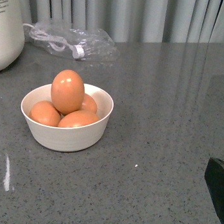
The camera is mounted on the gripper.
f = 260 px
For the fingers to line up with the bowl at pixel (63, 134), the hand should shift 2.3 cm to the left.
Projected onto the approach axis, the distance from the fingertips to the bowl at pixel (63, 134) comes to 16.0 cm.
